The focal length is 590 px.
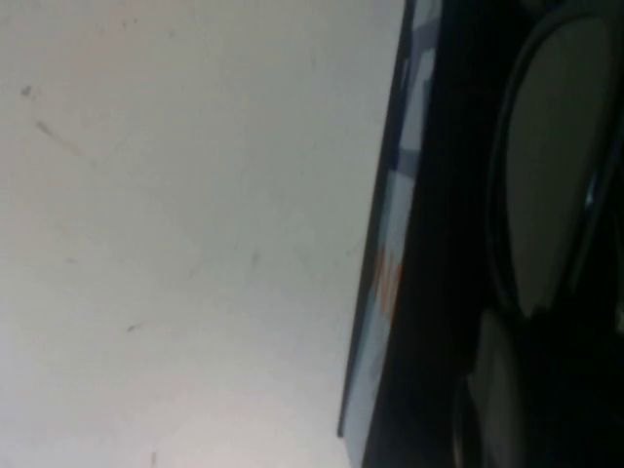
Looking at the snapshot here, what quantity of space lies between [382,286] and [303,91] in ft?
0.21

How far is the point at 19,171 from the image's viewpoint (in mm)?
183

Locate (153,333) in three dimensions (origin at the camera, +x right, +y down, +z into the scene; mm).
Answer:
(-52, 29, 197)

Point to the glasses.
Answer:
(551, 156)

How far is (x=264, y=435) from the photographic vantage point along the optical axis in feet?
0.69

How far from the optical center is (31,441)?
20.3 centimetres

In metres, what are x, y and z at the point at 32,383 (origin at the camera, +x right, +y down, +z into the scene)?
(-0.092, 0.046, 0.198)

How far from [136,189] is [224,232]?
0.03 m

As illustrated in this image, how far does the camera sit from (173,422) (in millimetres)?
206

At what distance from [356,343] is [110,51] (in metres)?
0.12

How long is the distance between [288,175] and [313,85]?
0.03 m

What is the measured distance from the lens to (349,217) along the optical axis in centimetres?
19.4

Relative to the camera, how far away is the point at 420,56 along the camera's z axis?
0.558 ft

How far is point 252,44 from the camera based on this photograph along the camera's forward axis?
0.589 feet

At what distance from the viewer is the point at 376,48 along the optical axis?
183 millimetres
